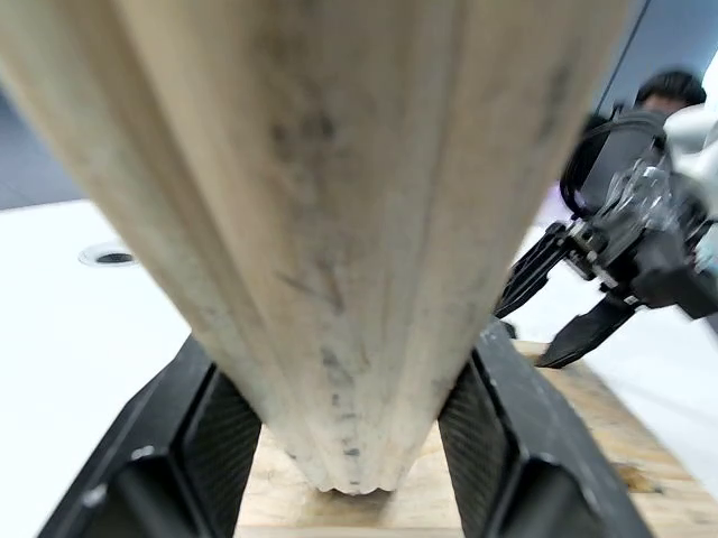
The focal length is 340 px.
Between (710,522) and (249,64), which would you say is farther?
(710,522)

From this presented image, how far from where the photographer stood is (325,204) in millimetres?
36

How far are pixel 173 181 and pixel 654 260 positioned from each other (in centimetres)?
24.8

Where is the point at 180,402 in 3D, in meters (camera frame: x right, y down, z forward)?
(-0.030, 0.019, 0.057)

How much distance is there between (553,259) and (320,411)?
23.0cm

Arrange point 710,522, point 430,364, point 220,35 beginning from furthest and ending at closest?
point 710,522 > point 430,364 > point 220,35

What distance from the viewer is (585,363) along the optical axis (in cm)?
26.8

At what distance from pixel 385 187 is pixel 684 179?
0.878 feet

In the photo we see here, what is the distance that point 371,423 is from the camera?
0.07 metres

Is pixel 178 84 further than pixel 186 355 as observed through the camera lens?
No

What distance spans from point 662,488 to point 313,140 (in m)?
0.26

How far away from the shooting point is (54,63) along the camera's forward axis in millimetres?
28

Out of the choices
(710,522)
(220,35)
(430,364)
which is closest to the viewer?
(220,35)

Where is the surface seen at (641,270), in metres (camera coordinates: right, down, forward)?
(0.169, -0.009, 0.203)

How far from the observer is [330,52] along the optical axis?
0.092ft

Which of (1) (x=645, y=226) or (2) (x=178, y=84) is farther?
(1) (x=645, y=226)

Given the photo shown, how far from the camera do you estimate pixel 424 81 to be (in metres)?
0.03

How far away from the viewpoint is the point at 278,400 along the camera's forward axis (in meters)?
0.07

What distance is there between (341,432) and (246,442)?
0.77 inches

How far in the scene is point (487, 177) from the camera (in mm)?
36

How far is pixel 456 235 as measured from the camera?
0.133 feet

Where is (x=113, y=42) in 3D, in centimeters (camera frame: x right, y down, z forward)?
(-2.0, -2.0, 2.7)
